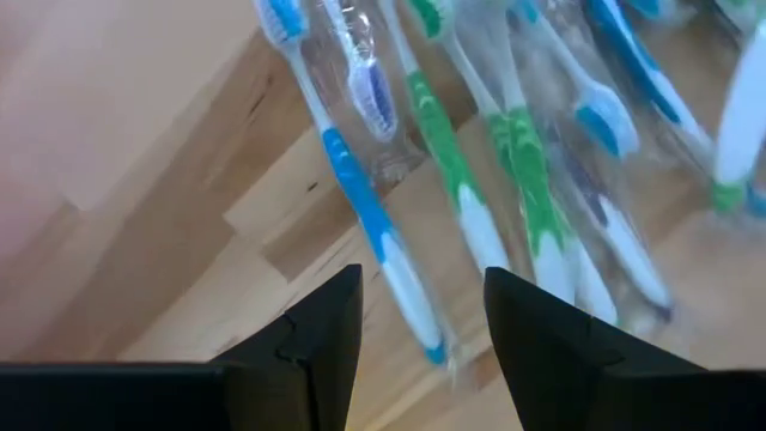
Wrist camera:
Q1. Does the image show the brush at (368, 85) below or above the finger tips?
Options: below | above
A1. above

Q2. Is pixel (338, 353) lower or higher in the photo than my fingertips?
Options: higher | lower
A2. lower

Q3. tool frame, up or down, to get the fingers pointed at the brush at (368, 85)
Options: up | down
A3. up

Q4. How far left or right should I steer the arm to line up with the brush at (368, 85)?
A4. Left 1.8 centimetres.

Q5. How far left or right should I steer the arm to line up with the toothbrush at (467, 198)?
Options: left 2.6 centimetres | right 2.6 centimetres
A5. right 2.6 centimetres

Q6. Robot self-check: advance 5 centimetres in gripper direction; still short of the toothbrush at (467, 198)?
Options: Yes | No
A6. Yes

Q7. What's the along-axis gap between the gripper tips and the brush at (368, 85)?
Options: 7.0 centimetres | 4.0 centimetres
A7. 7.0 centimetres

